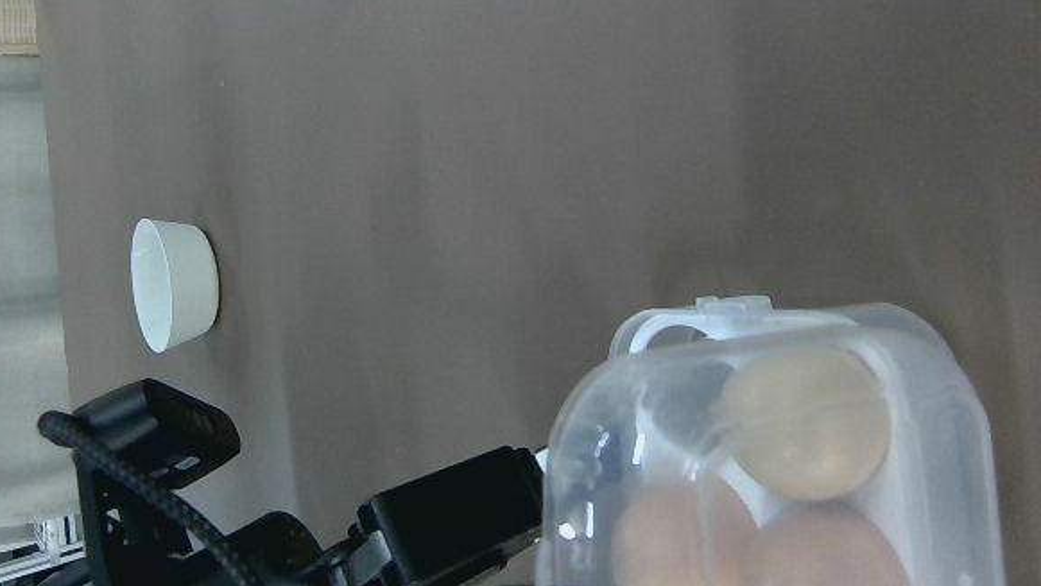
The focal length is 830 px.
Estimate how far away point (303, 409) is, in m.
0.596
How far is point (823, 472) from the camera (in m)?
0.207
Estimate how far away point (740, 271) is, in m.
0.289
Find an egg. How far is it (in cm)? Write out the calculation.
Location: (803, 414)
Edge pixels: (730, 444), (885, 405)
Size in pixels = √((885 − 730)² + (444 − 405)²) = 160 px
Real size ≈ 4.0 cm
Distance from the camera = focal length × real size ÷ size in pixels = 830 × 4.0 ÷ 160 = 20.8 cm
